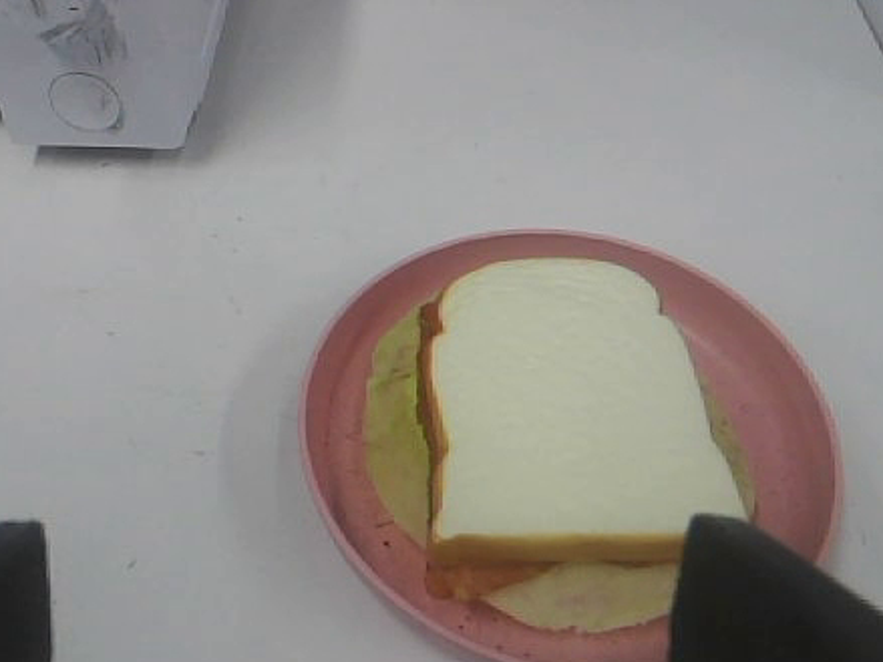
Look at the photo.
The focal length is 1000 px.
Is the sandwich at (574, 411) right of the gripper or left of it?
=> Right.
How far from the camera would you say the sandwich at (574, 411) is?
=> 37.5cm.
